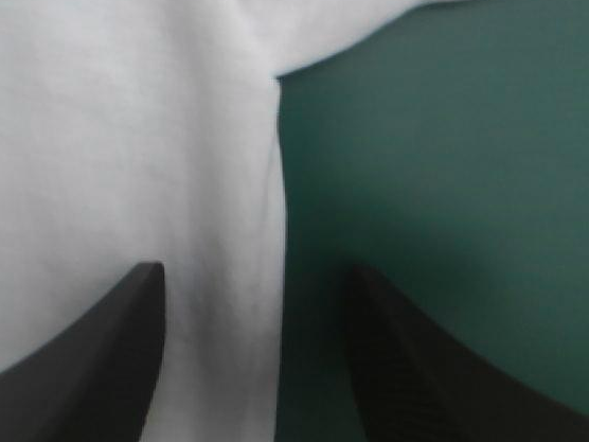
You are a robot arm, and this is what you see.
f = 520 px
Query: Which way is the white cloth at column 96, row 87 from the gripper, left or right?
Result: Left, as far as I can tell.
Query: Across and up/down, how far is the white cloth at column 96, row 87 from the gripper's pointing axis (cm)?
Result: Shift 3.7 cm to the left and 4.7 cm up.
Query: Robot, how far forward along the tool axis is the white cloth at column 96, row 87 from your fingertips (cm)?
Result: 1.6 cm ahead.
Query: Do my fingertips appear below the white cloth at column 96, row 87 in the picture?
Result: Yes.
